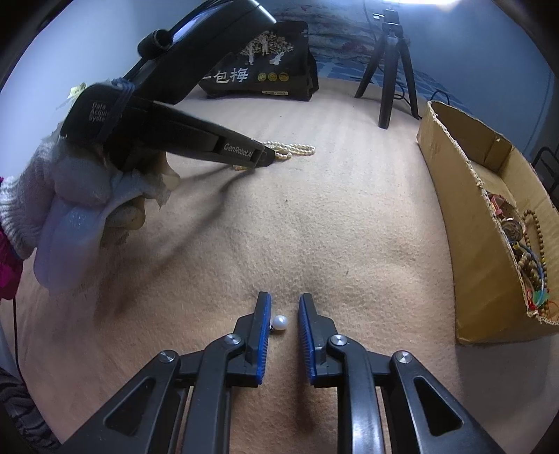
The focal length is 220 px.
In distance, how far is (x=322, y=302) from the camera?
12.0 centimetres

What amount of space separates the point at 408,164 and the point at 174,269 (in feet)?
0.794

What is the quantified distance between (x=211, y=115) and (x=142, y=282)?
10.99 inches

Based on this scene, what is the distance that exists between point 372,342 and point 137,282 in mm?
163

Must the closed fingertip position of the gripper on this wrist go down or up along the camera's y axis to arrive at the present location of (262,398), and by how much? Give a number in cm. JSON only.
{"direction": "down", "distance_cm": 4.6}

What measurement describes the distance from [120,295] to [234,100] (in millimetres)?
351

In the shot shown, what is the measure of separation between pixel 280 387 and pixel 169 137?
0.134 meters

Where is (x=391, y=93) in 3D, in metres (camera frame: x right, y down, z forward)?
(0.158, -0.215, 0.225)

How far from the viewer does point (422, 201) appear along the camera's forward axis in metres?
0.160

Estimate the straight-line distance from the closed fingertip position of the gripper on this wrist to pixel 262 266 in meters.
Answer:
0.025

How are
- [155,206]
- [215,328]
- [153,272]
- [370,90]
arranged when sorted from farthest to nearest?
[370,90] > [155,206] > [153,272] > [215,328]

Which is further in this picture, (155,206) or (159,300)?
(155,206)

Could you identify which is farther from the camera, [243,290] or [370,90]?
[370,90]

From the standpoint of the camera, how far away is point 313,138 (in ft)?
0.722

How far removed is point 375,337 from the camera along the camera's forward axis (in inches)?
4.16

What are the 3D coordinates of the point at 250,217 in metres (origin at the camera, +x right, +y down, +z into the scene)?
(-0.023, -0.019, 0.158)

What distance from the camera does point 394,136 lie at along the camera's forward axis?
22.9 cm

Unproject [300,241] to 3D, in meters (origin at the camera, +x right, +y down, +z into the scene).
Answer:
(0.013, -0.001, 0.144)

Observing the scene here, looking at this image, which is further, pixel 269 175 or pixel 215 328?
pixel 269 175

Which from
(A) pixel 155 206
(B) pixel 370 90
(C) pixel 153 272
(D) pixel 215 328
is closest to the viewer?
(D) pixel 215 328

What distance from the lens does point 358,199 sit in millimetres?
162

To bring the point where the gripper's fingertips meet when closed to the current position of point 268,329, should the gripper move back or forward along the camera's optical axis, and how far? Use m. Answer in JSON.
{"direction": "back", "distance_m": 0.031}

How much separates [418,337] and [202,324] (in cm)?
13.1

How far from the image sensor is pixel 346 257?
0.135 m

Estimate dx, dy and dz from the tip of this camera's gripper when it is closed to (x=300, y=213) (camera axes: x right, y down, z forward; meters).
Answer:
(0.013, -0.058, 0.028)

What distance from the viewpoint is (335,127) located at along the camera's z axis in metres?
0.236

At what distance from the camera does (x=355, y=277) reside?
0.416 feet
